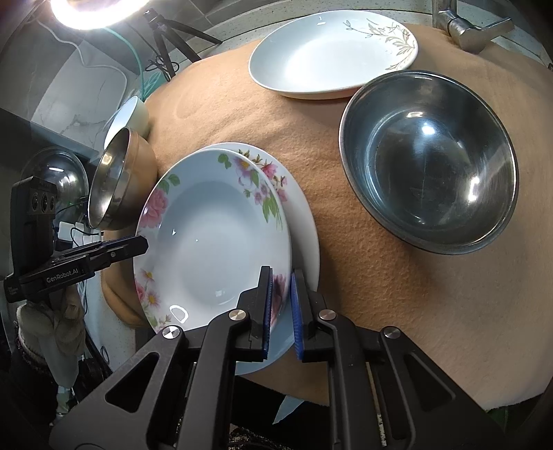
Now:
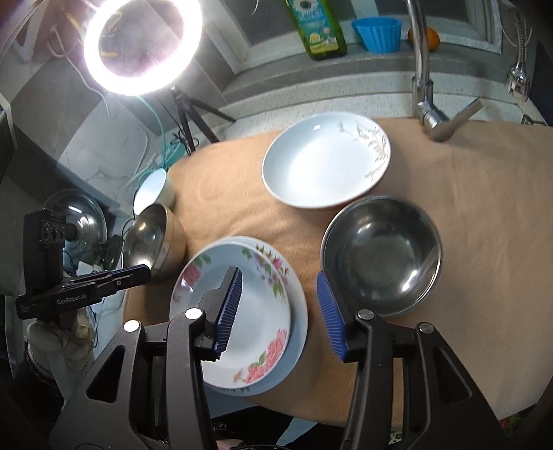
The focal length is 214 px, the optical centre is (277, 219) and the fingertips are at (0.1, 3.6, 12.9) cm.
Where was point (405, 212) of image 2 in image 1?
[456, 98]
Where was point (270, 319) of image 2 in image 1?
[259, 251]
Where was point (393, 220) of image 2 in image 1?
[438, 111]
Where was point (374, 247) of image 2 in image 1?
[413, 145]
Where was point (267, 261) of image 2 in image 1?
[253, 166]
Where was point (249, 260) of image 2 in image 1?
[228, 170]
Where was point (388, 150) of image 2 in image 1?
[414, 42]
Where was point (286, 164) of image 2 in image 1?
[280, 58]
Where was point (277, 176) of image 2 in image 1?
[269, 70]
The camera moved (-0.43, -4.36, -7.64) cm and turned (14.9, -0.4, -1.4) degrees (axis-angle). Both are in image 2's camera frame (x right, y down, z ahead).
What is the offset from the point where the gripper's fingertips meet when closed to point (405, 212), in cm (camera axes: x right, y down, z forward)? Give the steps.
Same point in image 1: (456, 98)
Lens distortion: too large to triangulate
Estimated depth: about 17.2 cm
Right of the camera: about 11.8 cm
Down from the camera: about -0.6 cm
Offset = (right, down, depth) - fingertips = (11.8, -0.6, 17.2) - (0.1, 3.6, 12.9) = (11.7, -4.2, 4.3) cm
If I closed now, would that point be between the fingertips? no
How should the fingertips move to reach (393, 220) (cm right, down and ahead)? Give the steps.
Same point in image 1: (438, 111)
Lens distortion: too large to triangulate
Estimated depth: about 18.5 cm
Right of the camera: about 11.2 cm
Down from the camera: about 0.1 cm
Offset = (right, down, depth) - fingertips = (11.2, 0.1, 18.5) - (0.1, 3.6, 12.9) = (11.1, -3.5, 5.6) cm
If I closed now, would that point be between the fingertips? no
